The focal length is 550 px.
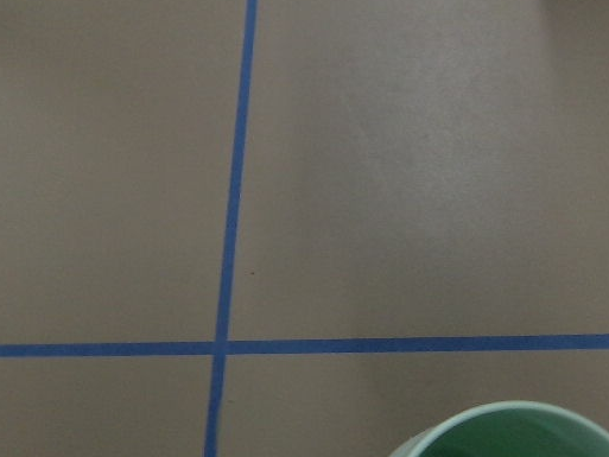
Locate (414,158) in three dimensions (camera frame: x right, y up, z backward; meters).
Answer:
(0.087, 0.055, -0.430)

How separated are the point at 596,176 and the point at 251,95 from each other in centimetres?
28.6

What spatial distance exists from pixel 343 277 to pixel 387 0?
0.831ft

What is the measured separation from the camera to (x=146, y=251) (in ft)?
1.479

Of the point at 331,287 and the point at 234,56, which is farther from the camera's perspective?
the point at 234,56

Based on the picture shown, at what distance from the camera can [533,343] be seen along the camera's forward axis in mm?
368

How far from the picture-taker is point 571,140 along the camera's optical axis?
40.9cm

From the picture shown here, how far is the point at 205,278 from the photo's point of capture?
1.419ft

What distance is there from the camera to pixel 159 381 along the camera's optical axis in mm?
412

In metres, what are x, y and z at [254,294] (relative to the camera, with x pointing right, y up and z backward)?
(-0.038, -0.051, -0.420)

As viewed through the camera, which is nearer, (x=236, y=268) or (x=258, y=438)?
(x=258, y=438)

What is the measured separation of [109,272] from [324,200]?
0.603 ft

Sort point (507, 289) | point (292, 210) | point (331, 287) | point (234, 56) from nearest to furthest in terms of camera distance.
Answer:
1. point (507, 289)
2. point (331, 287)
3. point (292, 210)
4. point (234, 56)

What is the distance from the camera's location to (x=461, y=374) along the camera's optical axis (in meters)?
0.371

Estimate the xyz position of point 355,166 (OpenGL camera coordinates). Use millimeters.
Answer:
(41, 49, -438)

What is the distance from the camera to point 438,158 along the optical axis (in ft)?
1.397

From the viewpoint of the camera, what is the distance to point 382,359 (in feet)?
1.262

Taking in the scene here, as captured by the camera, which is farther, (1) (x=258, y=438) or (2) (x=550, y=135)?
(2) (x=550, y=135)

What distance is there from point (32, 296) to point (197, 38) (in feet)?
0.877

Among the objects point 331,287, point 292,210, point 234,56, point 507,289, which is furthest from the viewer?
point 234,56

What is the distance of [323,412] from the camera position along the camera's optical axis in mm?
381

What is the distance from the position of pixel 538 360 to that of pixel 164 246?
29.4cm

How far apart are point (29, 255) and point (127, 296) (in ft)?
0.331
